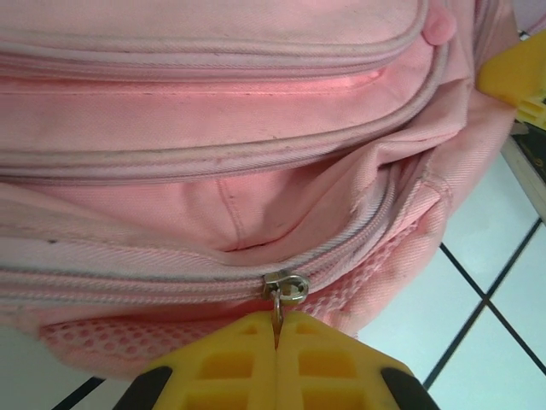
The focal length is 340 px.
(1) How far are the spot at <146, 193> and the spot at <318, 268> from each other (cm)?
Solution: 5.7 centimeters or so.
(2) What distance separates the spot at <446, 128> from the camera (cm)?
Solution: Maybe 14.2 centimeters.
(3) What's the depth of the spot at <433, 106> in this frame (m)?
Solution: Roughly 0.156 meters from the viewpoint.
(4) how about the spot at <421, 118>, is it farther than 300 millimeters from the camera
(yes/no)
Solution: no
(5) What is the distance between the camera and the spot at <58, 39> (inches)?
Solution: The spot at <58, 39> sits about 3.5 inches away.
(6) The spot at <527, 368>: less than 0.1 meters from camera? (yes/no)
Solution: no
